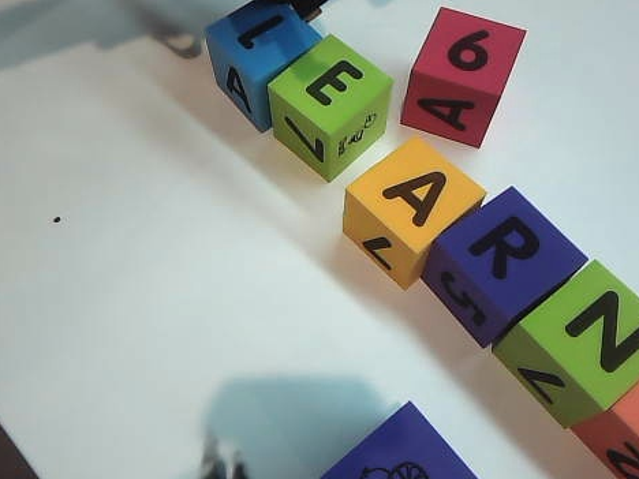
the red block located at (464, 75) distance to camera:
34.6 cm
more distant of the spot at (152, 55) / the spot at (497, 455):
the spot at (152, 55)
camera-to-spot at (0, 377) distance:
32.8 cm
